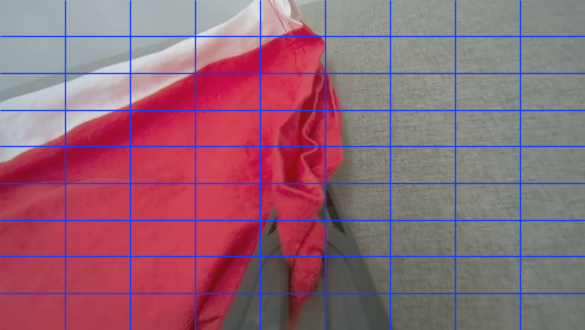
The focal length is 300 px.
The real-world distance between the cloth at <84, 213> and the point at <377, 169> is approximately 5.5 inches.
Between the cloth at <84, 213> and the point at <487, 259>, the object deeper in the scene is the cloth at <84, 213>.
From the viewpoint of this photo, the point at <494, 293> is 3.1 inches away.
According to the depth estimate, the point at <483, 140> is 4.3 inches from the camera.
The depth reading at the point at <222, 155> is 5.7 inches.
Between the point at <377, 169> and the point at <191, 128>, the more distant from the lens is the point at <191, 128>.
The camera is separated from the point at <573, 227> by 3.2 inches.
